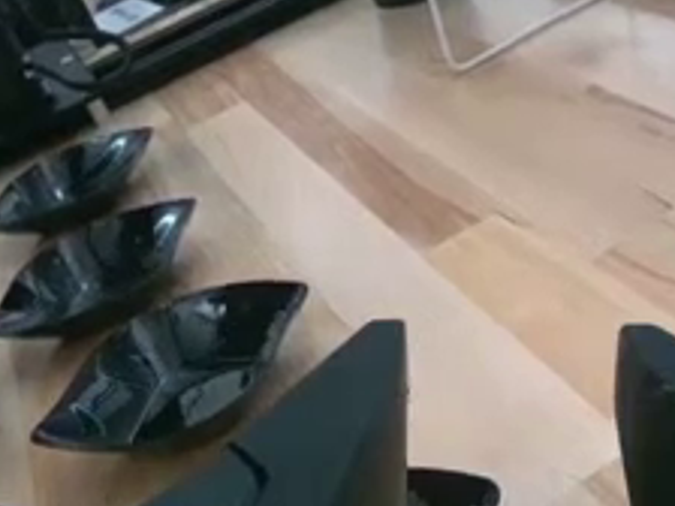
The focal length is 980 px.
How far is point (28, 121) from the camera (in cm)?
67.5
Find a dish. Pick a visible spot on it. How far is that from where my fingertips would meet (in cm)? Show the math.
Where the fingertips would meet: at (514, 360), depth ≈ 10.9 cm
Dish: at (161, 387), depth ≈ 36.0 cm
Forward = object depth − fingertip depth = 36.0 − 10.9 = 25.1 cm
Right of the fingertips ≈ -10.6 cm
Down from the fingertips ≈ 5.3 cm
Straight-line distance = √(forward² + right² + down²) = √(25.1² + (-10.6)² + 5.3²) = 27.8 cm
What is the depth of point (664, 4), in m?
0.550
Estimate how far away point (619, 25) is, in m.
0.545
